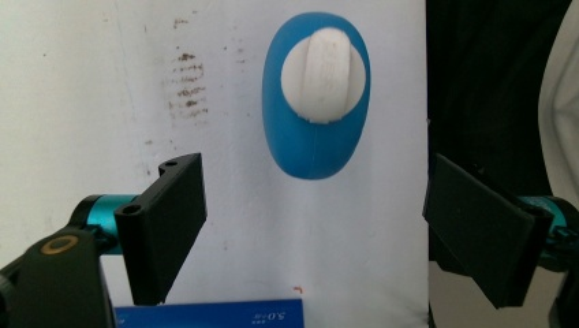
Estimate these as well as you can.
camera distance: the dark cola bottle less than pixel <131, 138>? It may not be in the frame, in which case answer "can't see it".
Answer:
can't see it
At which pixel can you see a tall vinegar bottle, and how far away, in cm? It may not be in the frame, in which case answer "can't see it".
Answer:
can't see it
